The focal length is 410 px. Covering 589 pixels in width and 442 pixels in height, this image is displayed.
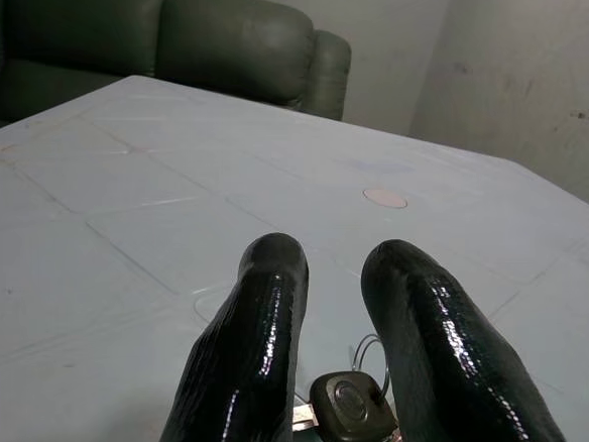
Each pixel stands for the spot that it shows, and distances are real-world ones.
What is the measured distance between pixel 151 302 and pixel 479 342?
0.613ft

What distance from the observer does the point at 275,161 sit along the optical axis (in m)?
0.48

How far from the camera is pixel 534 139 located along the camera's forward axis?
0.95 metres

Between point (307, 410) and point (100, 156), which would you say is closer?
point (307, 410)

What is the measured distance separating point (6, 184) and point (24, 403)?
0.20m

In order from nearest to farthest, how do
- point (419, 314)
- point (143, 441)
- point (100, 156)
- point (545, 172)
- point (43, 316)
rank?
1. point (419, 314)
2. point (143, 441)
3. point (43, 316)
4. point (100, 156)
5. point (545, 172)

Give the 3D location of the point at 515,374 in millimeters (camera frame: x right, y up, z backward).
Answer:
(34, -23, -59)

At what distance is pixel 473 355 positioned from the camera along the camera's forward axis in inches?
2.38

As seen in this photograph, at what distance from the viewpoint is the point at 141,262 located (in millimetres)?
244

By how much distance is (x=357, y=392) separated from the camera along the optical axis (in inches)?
6.79

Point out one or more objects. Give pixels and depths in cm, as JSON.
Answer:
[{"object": "black key", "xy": [352, 408], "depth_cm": 16.6}]

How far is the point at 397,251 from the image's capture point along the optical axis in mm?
89

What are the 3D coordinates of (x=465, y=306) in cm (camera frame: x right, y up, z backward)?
(3.0, -1.5, -6.9)

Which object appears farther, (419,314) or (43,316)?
(43,316)

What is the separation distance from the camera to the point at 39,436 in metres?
0.14

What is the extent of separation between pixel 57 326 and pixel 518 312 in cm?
28.9

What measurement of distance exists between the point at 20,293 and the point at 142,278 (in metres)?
0.06

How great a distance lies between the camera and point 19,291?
202 millimetres
